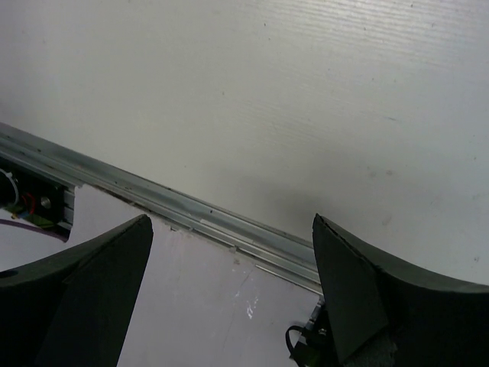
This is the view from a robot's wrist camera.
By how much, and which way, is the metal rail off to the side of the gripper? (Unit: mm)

right by 50 mm

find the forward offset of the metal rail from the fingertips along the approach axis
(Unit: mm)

90 mm

